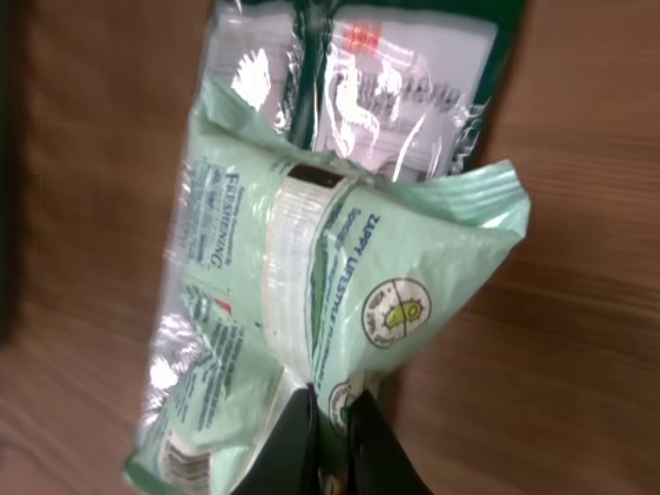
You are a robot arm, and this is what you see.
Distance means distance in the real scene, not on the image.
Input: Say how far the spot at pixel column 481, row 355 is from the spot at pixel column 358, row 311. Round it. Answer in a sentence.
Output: Measured in 3D, the distance from the spot at pixel column 481, row 355 to the spot at pixel column 358, row 311 is 11 centimetres.
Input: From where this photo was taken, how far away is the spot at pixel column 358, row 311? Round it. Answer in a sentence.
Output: Relative to the camera, the spot at pixel column 358, row 311 sits at a depth of 8 centimetres.
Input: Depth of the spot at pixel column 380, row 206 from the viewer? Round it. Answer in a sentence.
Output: The camera sees the spot at pixel column 380, row 206 at a depth of 9 centimetres.
